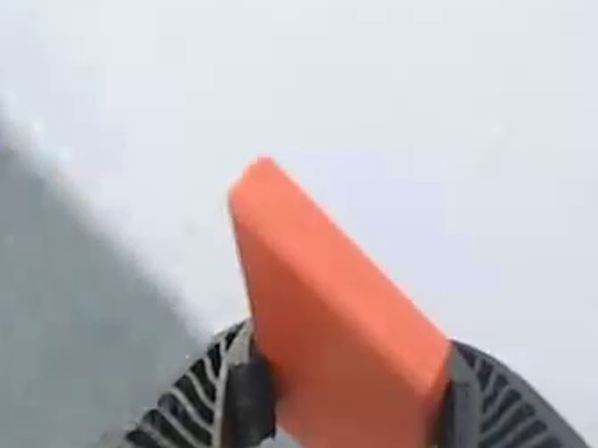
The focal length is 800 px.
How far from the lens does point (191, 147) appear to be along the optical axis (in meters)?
0.529

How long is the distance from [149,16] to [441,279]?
0.259m

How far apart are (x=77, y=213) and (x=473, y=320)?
243 millimetres

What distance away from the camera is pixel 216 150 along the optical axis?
0.516m

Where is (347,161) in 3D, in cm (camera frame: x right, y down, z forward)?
(2.7, -3.5, 45.4)

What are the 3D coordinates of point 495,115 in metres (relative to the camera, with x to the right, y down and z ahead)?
(0.097, -0.054, 0.388)

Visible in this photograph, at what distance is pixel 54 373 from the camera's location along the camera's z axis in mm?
416

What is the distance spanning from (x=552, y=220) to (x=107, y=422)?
0.778 feet

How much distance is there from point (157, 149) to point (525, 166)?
262 millimetres

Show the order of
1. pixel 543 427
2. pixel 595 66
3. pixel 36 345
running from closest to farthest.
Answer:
pixel 543 427, pixel 595 66, pixel 36 345

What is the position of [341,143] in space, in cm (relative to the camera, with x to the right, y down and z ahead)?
(2.4, -4.5, 45.3)

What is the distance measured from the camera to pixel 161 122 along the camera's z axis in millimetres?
543

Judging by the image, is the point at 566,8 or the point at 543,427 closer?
the point at 543,427

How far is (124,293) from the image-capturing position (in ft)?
1.539

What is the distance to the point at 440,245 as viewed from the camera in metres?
0.424

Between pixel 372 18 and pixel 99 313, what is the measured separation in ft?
0.707

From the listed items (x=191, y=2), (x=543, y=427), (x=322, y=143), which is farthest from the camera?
(x=191, y=2)

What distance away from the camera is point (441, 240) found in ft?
1.387

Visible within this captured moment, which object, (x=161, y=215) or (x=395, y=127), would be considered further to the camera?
(x=161, y=215)

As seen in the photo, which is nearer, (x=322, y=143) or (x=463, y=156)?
(x=463, y=156)

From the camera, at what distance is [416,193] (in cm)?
42.8

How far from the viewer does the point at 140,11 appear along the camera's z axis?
53.9 centimetres
